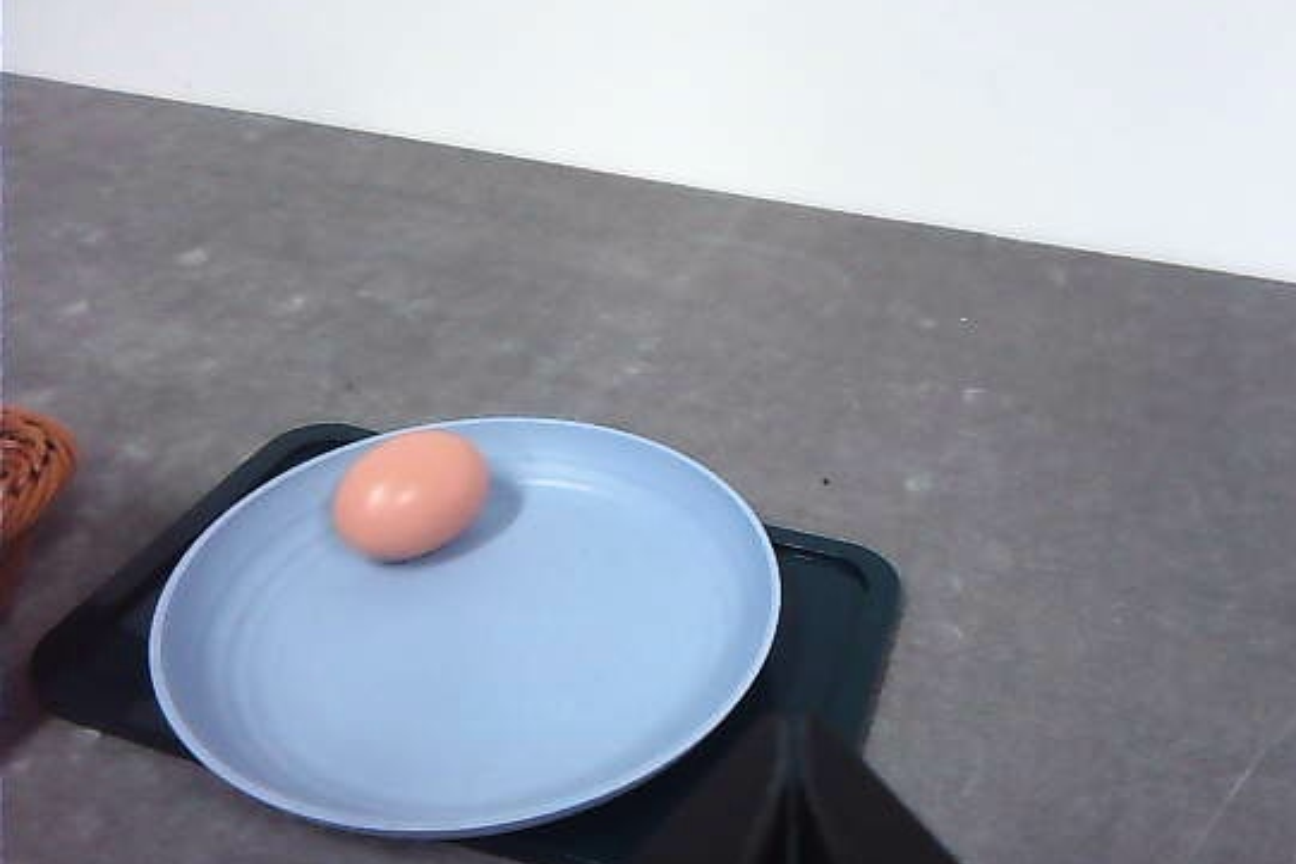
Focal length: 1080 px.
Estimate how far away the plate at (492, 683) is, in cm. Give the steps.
Actual size ≈ 19.5 cm
Edge pixels: (151, 667), (780, 588)
Size in pixels = √((780 − 151)² + (667 − 588)²) = 634 px
Distance = focal length × actual size ÷ size in pixels = 1080 × 19.5 ÷ 634 = 33.2 cm
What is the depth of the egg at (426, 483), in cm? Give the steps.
Actual size ≈ 5.6 cm
Edge pixels: (343, 539), (477, 450)
Size in pixels = √((477 − 343)² + (539 − 450)²) = 161 px
Distance = focal length × actual size ÷ size in pixels = 1080 × 5.6 ÷ 161 = 37.6 cm
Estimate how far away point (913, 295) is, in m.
0.623
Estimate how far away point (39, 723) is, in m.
0.343
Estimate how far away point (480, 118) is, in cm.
73.3
